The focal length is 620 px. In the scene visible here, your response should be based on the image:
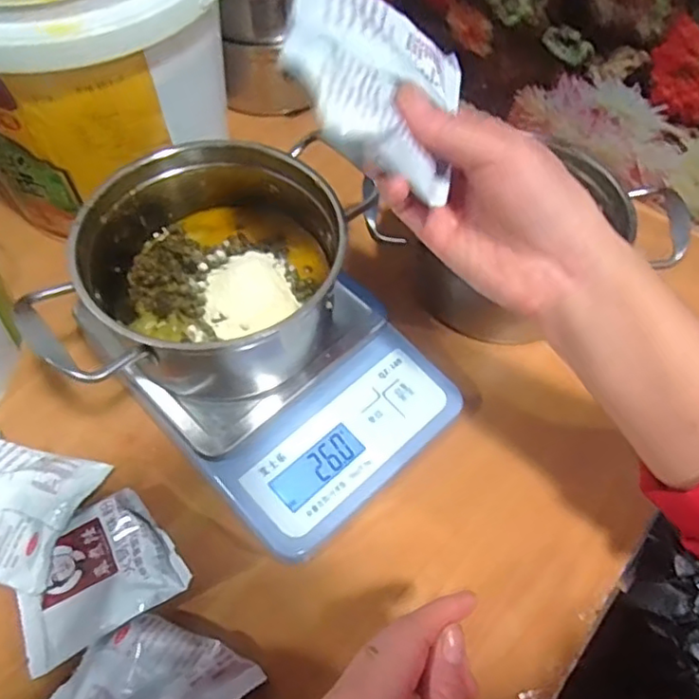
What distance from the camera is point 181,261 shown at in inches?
14.50

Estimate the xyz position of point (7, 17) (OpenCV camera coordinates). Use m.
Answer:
(-0.172, -0.166, 0.319)

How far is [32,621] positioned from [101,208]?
0.765 ft

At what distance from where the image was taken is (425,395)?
1.334ft

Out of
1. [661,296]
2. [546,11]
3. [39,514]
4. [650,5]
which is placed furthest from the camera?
[546,11]

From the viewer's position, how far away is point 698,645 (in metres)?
0.448

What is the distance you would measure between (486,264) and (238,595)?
0.749ft

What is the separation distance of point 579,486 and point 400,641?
7.37 inches

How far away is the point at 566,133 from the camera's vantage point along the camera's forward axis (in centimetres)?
54.2

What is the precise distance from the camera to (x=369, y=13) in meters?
0.286

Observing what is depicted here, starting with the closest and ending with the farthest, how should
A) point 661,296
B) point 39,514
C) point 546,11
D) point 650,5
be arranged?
1. point 661,296
2. point 39,514
3. point 650,5
4. point 546,11

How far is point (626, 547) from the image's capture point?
14.98 inches

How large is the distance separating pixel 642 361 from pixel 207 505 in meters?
0.256

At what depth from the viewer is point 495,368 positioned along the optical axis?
17.17 inches

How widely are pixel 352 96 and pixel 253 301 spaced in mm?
131

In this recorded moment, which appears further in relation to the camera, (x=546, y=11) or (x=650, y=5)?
(x=546, y=11)

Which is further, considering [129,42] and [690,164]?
[690,164]

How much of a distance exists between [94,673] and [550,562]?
256 mm

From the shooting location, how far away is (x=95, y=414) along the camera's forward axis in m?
0.413

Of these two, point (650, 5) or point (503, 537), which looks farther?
point (650, 5)

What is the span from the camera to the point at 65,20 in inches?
12.99

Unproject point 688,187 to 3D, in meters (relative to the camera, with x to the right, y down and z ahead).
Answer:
(0.268, -0.128, 0.508)

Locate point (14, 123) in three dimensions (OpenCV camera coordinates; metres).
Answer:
(-0.205, -0.138, 0.386)
